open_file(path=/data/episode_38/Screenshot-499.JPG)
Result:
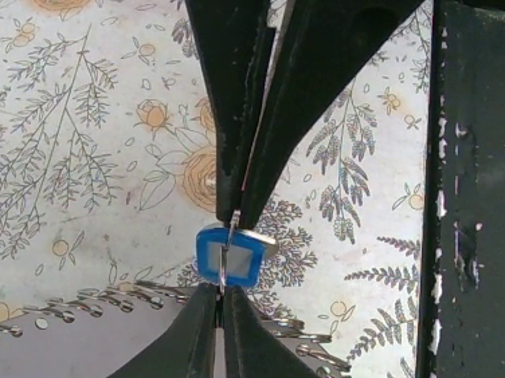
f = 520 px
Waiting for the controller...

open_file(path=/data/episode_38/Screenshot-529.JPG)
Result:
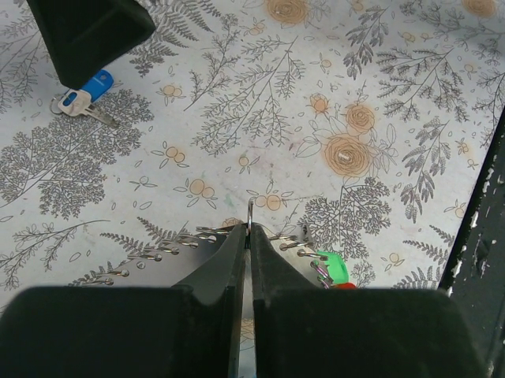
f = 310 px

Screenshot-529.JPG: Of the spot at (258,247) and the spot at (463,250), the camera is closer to the spot at (258,247).
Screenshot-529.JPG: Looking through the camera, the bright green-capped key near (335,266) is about 9 inches away.
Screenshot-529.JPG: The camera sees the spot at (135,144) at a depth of 10 inches.
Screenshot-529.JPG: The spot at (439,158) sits 10 inches from the camera.
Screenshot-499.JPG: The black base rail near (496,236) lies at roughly 11 inches from the camera.
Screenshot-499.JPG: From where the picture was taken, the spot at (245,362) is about 3 inches away.
